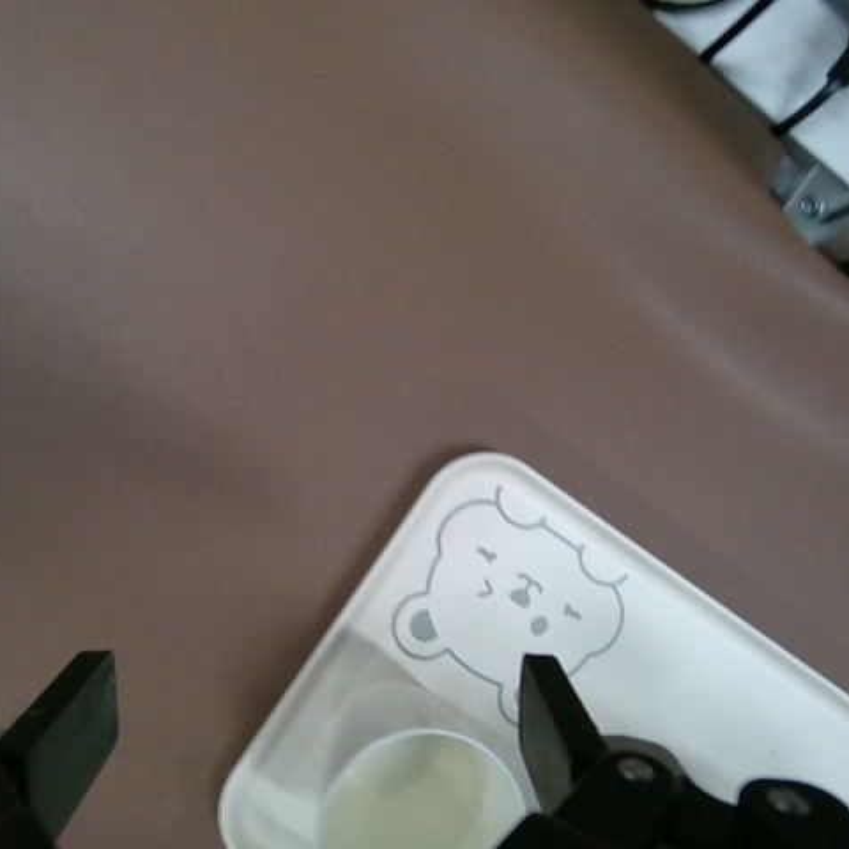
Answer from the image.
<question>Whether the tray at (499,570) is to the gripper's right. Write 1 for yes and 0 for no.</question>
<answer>1</answer>
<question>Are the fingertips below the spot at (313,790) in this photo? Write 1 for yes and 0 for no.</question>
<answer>0</answer>
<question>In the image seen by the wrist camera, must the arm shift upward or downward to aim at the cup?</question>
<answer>Down</answer>
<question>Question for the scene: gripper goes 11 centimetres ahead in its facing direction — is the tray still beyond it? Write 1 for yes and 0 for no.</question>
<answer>1</answer>
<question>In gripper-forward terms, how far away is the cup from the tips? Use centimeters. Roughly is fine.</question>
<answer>14 centimetres</answer>
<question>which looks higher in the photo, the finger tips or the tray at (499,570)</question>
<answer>The tray at (499,570)</answer>
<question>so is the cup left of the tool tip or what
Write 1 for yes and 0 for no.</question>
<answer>0</answer>
